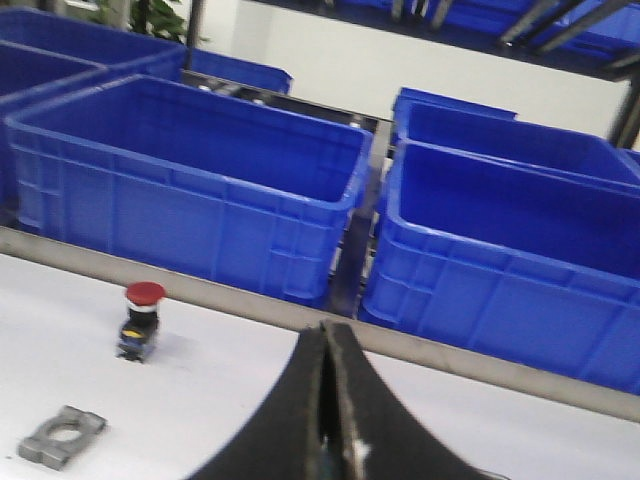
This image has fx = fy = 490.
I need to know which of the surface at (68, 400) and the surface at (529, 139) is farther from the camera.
the surface at (529, 139)
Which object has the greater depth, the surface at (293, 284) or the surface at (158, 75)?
the surface at (158, 75)
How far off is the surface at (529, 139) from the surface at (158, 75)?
80.4 cm
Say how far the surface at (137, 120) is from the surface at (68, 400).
54.0 cm
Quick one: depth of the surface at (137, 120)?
85.4 cm
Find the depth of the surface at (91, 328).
54.4 cm
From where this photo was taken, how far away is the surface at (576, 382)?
59.5 cm
